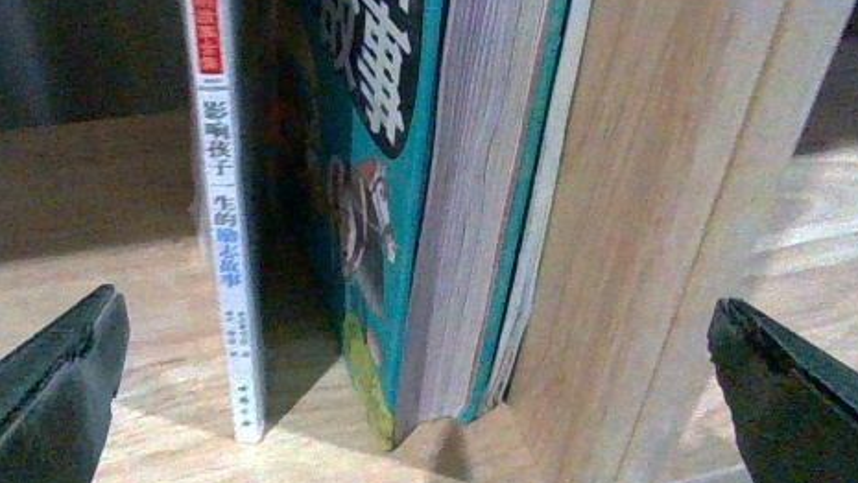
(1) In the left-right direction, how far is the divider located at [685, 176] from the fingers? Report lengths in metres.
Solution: Right by 0.068 m.
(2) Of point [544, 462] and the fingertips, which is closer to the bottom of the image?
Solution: Point [544, 462].
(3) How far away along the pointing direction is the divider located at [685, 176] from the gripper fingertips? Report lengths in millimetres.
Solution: Approximately 66 mm.
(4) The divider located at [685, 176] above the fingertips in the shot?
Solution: Yes.
